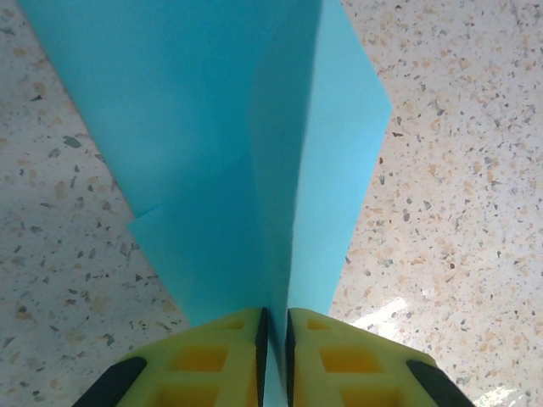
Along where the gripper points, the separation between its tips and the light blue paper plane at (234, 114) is 4.4 cm.
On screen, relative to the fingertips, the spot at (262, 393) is lower.
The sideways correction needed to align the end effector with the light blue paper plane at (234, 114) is 1.4 cm to the left.
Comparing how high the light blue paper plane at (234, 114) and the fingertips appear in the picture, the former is higher.
